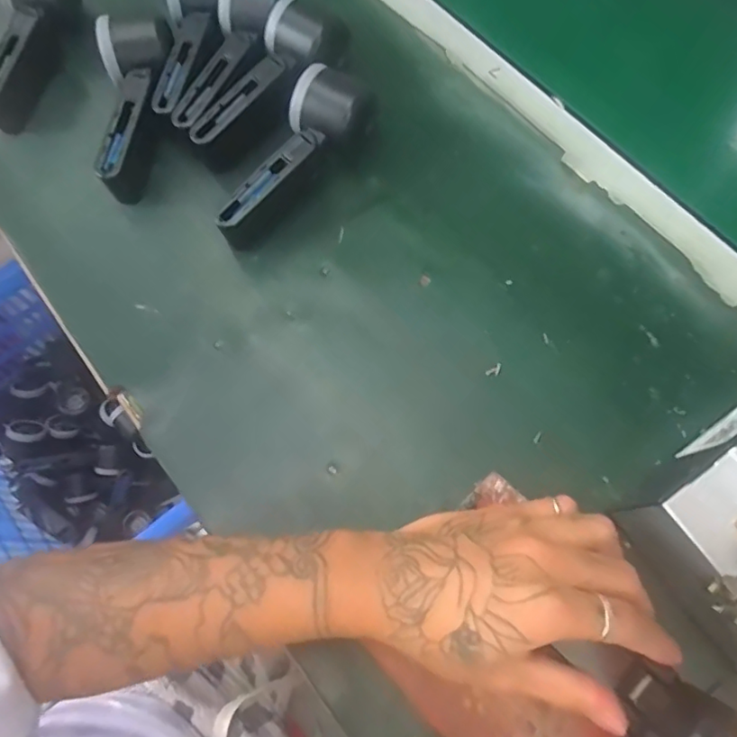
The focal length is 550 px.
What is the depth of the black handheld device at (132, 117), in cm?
46.2
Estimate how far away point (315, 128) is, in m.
0.416
